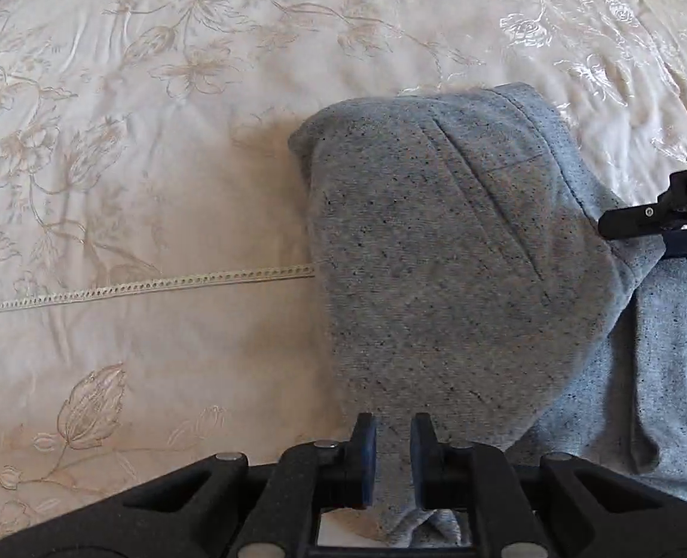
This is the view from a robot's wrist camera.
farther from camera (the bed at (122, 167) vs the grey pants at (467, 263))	bed
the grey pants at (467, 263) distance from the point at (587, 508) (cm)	16.1
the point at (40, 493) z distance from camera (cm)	19.3
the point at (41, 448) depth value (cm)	20.3
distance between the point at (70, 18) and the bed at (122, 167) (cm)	27.4
